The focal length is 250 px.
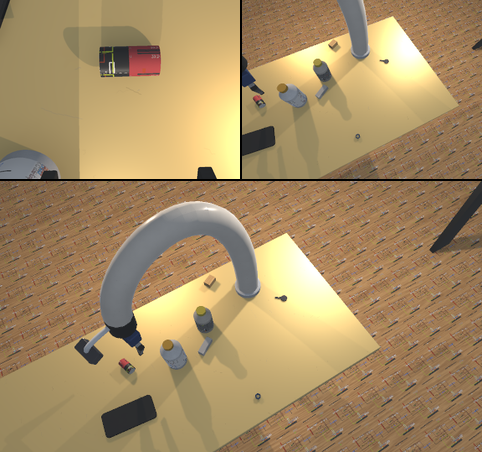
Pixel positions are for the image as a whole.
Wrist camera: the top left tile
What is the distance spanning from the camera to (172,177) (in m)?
0.259

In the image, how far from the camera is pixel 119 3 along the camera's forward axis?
215 millimetres

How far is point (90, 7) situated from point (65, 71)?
0.062 meters

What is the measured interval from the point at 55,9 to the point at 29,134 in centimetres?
12.0

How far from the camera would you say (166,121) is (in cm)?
24.3

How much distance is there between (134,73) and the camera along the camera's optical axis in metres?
0.208

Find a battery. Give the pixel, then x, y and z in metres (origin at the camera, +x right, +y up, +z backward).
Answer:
(130, 61), at (0.008, 0.023, -0.202)

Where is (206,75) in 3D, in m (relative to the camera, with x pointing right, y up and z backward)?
(0.080, 0.013, -0.231)

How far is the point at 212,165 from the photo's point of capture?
256 millimetres

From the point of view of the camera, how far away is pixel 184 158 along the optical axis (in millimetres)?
253

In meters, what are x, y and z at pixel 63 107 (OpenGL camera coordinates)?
(-0.053, -0.017, -0.239)

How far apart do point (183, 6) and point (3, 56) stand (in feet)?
0.542

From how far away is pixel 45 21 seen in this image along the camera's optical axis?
0.718 feet

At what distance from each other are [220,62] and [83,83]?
0.128m

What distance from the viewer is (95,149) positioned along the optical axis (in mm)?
251
